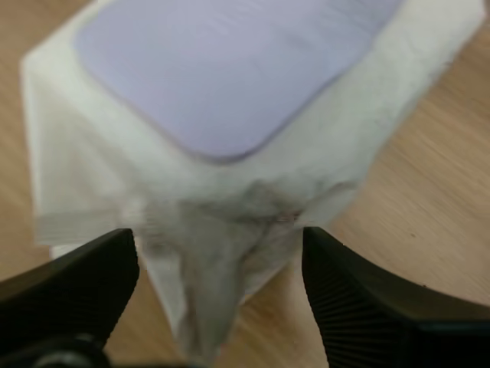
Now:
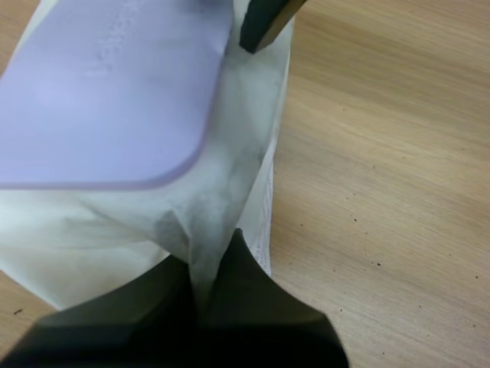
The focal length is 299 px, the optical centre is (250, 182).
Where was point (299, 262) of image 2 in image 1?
hidden
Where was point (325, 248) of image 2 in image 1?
[376, 253]
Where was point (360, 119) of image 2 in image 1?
[443, 136]
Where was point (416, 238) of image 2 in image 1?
[470, 272]
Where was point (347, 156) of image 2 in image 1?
[420, 169]
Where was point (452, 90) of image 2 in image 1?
out of view
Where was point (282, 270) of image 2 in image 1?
hidden
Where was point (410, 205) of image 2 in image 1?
[472, 238]
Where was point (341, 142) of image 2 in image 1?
[418, 153]
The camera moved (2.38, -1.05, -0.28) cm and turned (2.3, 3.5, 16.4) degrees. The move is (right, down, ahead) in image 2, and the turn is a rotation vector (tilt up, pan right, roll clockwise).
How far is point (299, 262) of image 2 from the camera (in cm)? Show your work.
Match in image 1: hidden, so can't triangulate
Depth: about 15.3 cm
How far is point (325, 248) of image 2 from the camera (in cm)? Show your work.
Match in image 1: (376, 253)
Lens distortion: small
Without the rotation = (376, 253) rotated by (-2.3, -3.5, -16.4) degrees = (372, 228)
Shift in x = 372 - 325 = 47 px
Pixels from centre = 372 - 250 = 122 px
Depth = (focal length * move right - pixels from centre * move ahead) / shift = (299 * 2.38 - 122 * (-0.28)) / 47 = (711.62 - (-34.16)) / 47 = 745.78 / 47 = 15.9 cm
